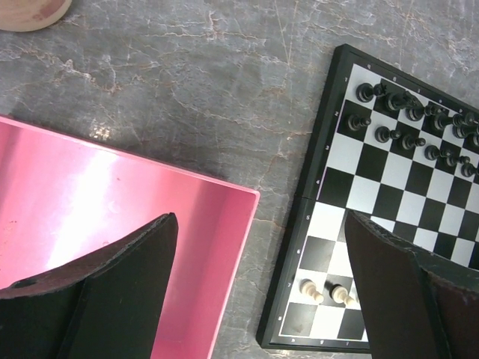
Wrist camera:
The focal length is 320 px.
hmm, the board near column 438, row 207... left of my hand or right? Right.
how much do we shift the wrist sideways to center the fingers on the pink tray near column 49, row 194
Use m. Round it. Left: 0.15 m.
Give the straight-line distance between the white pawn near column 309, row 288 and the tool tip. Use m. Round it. 0.17 m.
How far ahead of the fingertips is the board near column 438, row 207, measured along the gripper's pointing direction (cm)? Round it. 12 cm.
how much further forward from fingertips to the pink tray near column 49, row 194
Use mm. 57 mm.
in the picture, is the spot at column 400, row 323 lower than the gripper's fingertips Yes.
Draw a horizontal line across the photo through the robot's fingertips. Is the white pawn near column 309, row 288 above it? No.
